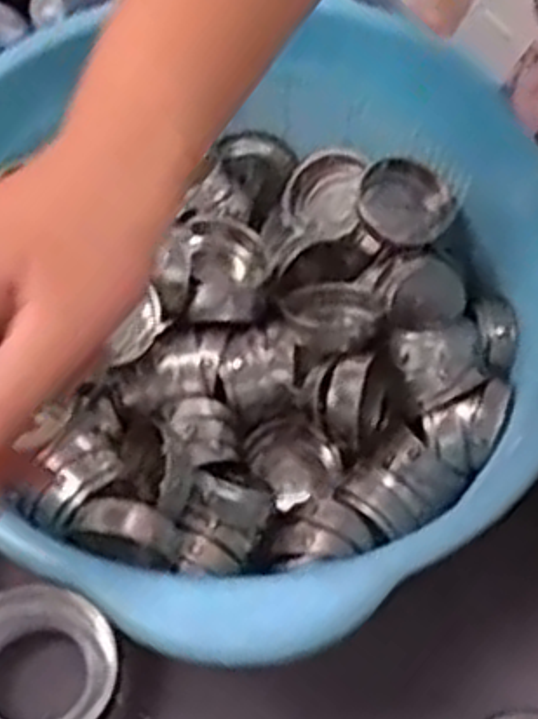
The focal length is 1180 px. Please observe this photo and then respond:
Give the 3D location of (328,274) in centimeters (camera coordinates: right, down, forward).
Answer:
(2.8, -3.8, 54.5)

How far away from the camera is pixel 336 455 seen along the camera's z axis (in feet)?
1.717

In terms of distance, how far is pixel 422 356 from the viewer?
496mm

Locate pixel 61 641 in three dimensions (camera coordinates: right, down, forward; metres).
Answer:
(-0.089, 0.122, 0.504)

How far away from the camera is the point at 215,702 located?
1.600 feet

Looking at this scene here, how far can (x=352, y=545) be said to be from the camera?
0.486 m

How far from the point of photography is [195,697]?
19.30 inches

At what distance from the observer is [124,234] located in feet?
1.134

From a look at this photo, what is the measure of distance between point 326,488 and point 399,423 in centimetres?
5.0

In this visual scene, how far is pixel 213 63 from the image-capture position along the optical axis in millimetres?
371

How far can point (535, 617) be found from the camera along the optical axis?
0.515 m

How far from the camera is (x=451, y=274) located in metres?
0.535

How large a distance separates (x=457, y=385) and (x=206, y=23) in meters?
0.196

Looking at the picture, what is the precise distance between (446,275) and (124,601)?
22.1 centimetres

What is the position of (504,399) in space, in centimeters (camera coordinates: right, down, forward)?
(10.1, 1.8, 50.0)
